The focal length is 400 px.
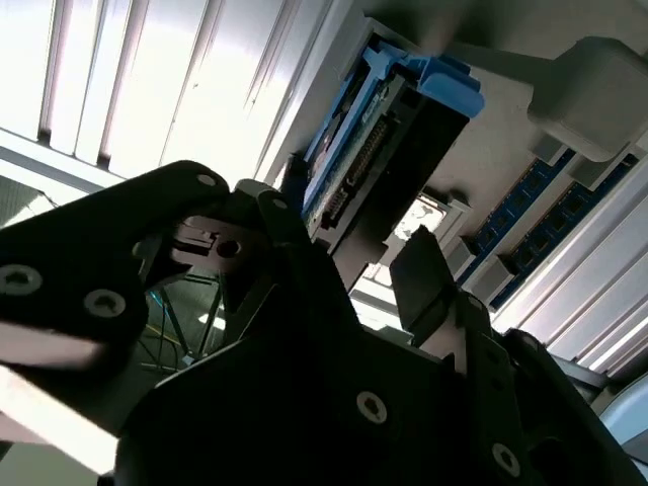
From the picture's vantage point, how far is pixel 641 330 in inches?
13.98

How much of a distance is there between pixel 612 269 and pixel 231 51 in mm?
332

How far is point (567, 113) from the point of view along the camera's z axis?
12.0cm

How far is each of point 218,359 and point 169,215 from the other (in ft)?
0.121

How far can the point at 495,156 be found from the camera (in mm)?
270

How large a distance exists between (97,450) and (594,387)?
1.523 feet

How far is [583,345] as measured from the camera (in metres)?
0.364

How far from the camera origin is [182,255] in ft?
0.362

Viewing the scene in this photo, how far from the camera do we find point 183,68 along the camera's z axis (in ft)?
0.816

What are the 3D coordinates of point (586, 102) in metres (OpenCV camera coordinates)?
(0.079, -0.041, 0.118)

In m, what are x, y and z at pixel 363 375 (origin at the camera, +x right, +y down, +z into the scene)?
(0.007, 0.024, 0.071)

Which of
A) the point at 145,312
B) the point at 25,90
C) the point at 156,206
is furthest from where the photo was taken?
the point at 25,90

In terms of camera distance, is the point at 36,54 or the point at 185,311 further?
the point at 185,311

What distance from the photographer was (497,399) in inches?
3.24

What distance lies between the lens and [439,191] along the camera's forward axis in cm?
28.1

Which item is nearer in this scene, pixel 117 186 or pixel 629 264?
pixel 117 186

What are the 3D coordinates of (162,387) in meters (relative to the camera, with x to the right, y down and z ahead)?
(-0.025, 0.023, 0.063)

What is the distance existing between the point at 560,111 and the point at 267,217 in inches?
3.69

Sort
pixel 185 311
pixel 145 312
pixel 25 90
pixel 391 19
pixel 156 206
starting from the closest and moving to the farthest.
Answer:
pixel 145 312
pixel 156 206
pixel 391 19
pixel 25 90
pixel 185 311

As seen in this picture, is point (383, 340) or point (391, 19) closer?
point (383, 340)

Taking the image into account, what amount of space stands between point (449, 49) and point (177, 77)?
0.168m

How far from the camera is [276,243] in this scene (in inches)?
4.03

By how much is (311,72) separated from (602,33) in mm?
175
